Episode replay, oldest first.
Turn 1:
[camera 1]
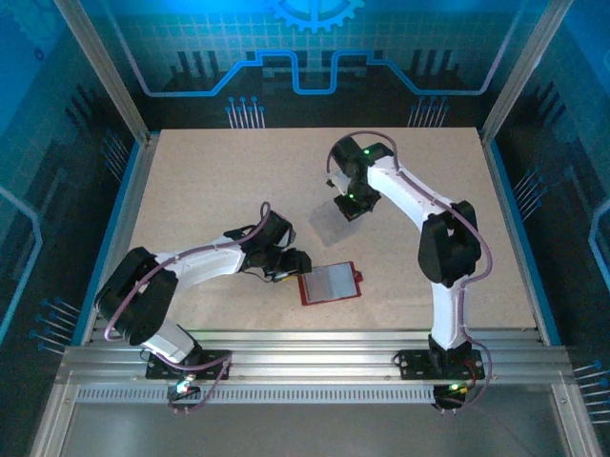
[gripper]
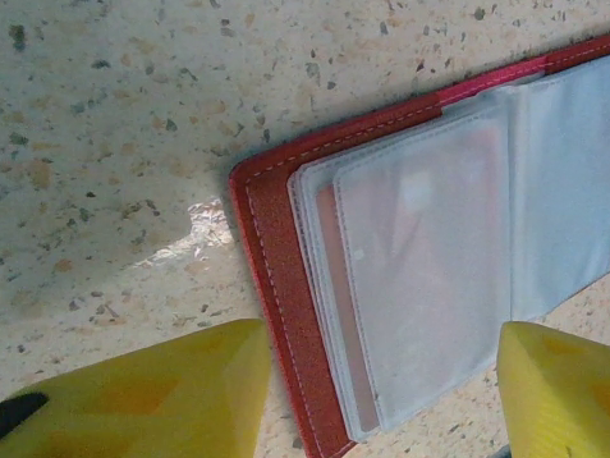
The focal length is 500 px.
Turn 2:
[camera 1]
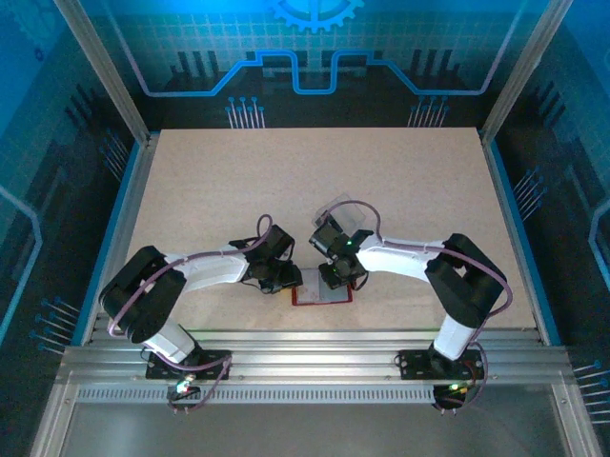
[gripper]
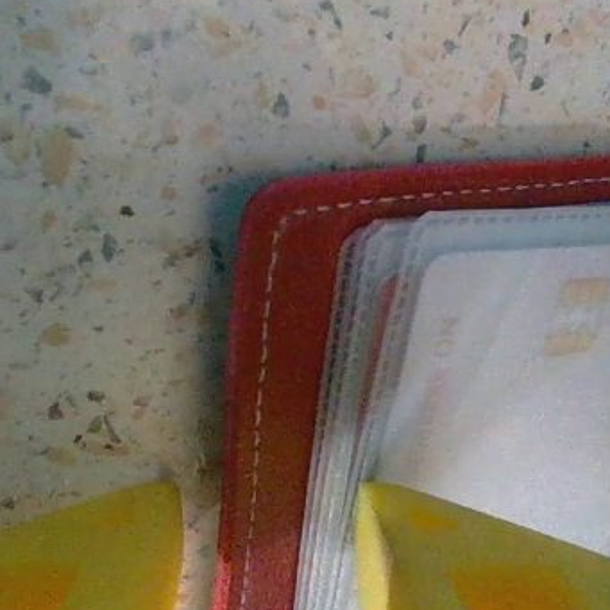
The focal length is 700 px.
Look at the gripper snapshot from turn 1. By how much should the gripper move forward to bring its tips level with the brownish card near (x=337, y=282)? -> 31 millimeters.
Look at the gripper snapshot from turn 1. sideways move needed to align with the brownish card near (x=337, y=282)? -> 12 millimeters to the left.
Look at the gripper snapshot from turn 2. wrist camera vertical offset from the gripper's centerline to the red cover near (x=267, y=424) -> 13 millimeters up.
